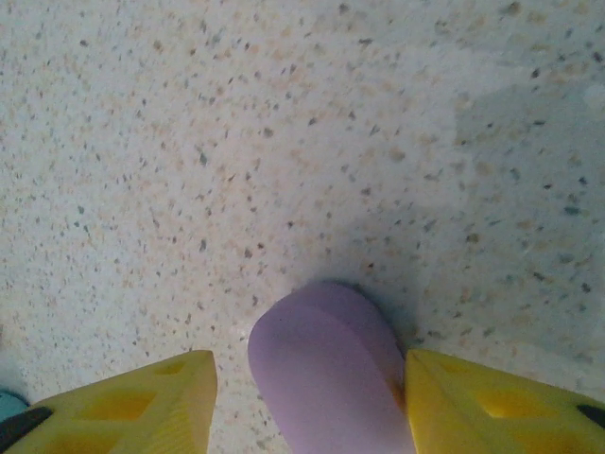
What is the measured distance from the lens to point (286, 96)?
11.0cm

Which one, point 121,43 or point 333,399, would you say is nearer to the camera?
point 333,399

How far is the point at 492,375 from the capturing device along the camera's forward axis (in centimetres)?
7.4

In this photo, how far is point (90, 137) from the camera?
154 mm

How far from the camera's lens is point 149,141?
13.9 cm

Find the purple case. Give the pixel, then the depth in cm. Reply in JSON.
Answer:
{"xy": [326, 379], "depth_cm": 9.6}

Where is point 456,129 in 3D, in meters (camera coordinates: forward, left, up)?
(0.092, -0.038, 0.025)

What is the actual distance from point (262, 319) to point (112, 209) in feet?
0.309

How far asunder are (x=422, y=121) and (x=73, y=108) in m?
0.143

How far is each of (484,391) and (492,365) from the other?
36 mm

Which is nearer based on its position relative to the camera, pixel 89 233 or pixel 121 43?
pixel 121 43

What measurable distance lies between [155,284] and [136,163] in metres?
0.051

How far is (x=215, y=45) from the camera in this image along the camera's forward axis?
11.7cm

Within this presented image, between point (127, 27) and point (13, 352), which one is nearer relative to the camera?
point (127, 27)

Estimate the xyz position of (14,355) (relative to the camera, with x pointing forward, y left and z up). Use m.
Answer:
(0.235, 0.185, -0.080)

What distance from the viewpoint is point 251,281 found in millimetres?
132

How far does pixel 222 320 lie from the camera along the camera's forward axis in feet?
0.470

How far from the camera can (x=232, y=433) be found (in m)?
0.156
